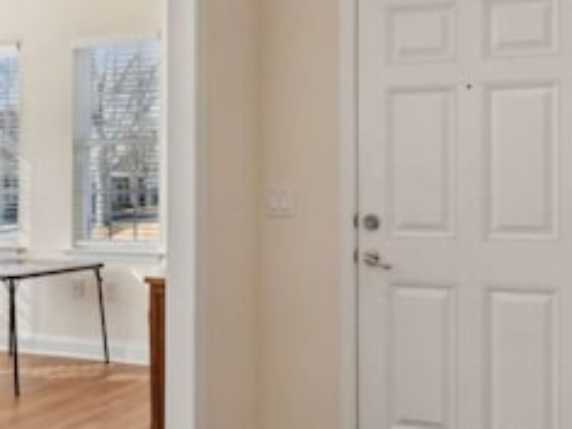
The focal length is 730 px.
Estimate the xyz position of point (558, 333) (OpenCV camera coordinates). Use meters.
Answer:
(1.05, 0.45, 2.71)

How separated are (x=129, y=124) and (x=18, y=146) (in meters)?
1.00

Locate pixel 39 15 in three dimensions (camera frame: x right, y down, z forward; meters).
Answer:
(-1.86, -1.54, 5.83)

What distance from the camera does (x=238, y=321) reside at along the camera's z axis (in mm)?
3150

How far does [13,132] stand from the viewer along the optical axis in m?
5.99

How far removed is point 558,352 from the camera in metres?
2.71

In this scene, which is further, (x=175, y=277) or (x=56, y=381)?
(x=56, y=381)

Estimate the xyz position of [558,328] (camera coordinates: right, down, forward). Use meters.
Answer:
(1.05, 0.43, 2.71)

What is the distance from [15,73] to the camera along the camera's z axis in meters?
5.95

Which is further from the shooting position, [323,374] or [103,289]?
[103,289]

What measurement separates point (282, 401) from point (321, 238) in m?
0.74

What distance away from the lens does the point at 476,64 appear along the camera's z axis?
2808 millimetres

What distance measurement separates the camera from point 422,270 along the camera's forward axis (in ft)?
9.65

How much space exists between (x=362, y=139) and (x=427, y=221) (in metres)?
0.44

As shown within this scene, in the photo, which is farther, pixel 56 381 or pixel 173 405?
pixel 56 381

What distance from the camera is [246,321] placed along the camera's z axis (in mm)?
3198

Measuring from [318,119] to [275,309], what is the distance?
2.80 ft

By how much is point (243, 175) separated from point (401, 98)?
0.75 m

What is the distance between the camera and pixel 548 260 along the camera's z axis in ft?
8.92

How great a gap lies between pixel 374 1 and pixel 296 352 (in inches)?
60.5

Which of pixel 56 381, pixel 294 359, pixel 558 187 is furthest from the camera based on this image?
pixel 56 381

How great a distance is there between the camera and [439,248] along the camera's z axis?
291 centimetres

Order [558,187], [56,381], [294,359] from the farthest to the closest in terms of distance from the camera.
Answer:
[56,381]
[294,359]
[558,187]
